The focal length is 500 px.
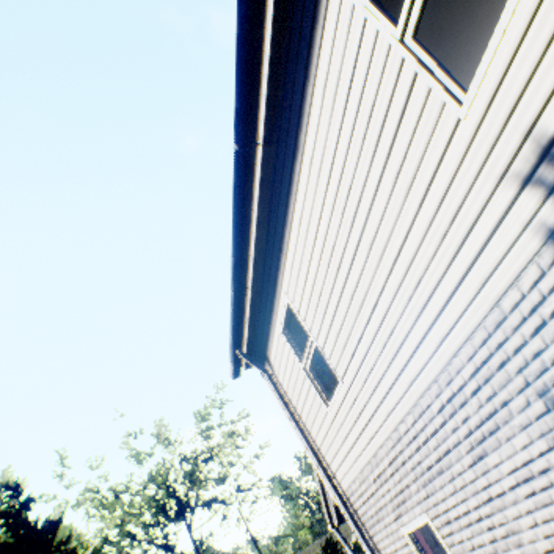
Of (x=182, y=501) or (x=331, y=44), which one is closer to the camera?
(x=331, y=44)

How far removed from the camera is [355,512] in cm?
770

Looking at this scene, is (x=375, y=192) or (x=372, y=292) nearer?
(x=375, y=192)

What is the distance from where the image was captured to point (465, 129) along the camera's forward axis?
3.34 meters

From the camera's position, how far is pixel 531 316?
10.6 ft

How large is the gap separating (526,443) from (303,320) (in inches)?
150

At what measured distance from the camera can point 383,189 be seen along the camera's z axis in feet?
14.4

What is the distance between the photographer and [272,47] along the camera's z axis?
511 cm

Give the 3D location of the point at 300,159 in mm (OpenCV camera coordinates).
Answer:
(299, -1224, 5596)

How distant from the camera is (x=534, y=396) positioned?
3392 mm

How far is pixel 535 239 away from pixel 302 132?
9.71ft

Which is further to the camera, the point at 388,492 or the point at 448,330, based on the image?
the point at 388,492

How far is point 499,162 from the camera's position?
10.3 ft

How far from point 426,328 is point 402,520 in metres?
3.29

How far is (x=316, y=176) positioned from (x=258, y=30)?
4.48ft

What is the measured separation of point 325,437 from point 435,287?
4466 mm

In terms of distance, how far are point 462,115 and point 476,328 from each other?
1.57 meters

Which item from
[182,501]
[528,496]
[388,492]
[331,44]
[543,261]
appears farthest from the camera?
[182,501]

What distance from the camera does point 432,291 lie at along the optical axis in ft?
13.6

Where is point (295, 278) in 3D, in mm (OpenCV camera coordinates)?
(294, 44, 6769)

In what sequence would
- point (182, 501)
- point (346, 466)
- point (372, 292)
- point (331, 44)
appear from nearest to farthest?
1. point (331, 44)
2. point (372, 292)
3. point (346, 466)
4. point (182, 501)

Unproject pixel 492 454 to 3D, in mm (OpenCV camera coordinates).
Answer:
(1900, 1557, 4036)

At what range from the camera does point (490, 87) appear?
10.1ft
